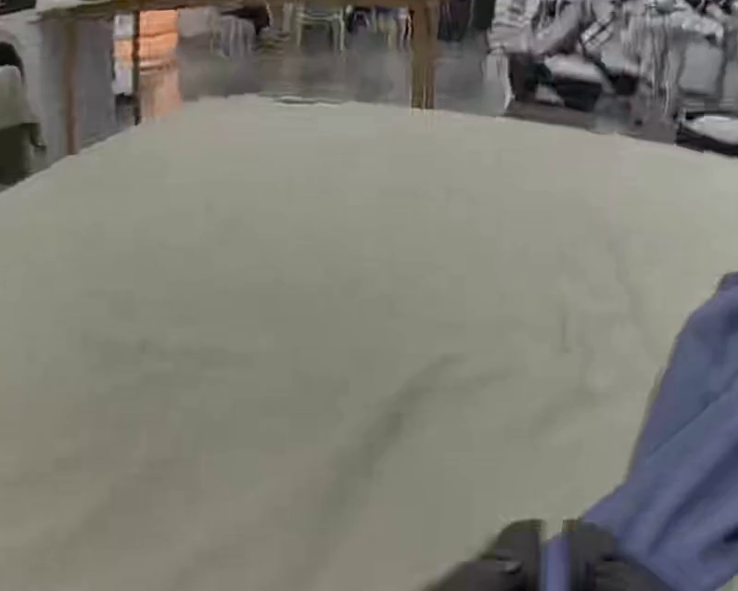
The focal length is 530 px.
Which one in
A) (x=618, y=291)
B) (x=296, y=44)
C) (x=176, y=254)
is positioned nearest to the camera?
(x=618, y=291)

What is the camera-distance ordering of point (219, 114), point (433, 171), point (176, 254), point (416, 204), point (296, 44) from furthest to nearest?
point (296, 44), point (219, 114), point (433, 171), point (416, 204), point (176, 254)

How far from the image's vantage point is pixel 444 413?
1.003 feet

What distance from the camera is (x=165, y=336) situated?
1.271 ft

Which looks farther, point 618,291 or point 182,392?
point 618,291

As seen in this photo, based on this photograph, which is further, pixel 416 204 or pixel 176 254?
pixel 416 204

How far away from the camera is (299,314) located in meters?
0.409

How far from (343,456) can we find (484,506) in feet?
0.267

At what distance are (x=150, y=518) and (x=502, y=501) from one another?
0.181 m

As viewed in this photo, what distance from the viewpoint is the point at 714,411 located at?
0.266m

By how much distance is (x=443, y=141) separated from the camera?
86.3 centimetres

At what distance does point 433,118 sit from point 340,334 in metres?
0.766

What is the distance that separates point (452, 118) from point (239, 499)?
37.07 inches

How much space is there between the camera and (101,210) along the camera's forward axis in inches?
24.48

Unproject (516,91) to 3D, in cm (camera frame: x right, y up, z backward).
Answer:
(100.0, 149.5, -354.1)

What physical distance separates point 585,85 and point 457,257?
3.549 meters

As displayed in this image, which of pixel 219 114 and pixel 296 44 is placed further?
pixel 296 44

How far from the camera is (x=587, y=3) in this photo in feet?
10.284

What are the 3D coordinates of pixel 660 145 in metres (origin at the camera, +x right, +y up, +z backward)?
(0.603, 0.331, -0.968)

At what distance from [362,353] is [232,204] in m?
0.327

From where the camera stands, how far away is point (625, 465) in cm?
25.5

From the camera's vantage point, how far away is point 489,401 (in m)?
0.313

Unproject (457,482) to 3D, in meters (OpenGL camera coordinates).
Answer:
(0.042, -0.097, -0.260)
